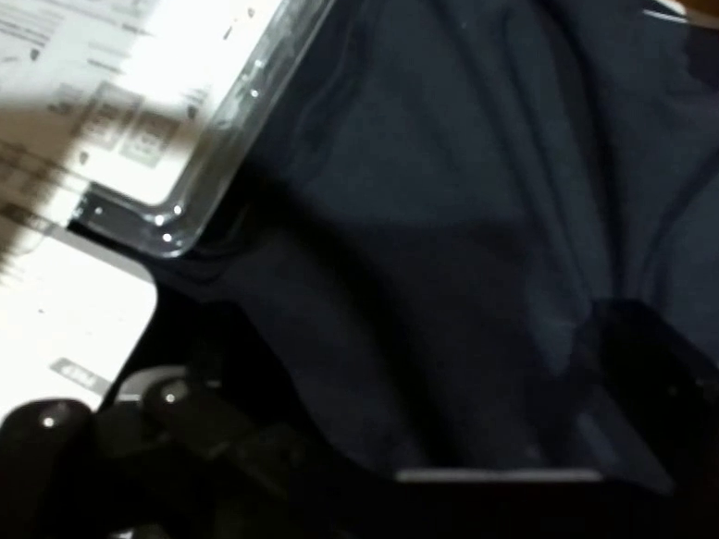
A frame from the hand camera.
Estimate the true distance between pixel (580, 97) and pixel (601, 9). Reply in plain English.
The actual distance between pixel (580, 97) and pixel (601, 9) is close to 2.7 centimeters.
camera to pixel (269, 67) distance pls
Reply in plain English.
The camera is separated from pixel (269, 67) by 16.5 centimeters.
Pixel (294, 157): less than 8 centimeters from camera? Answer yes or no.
No.
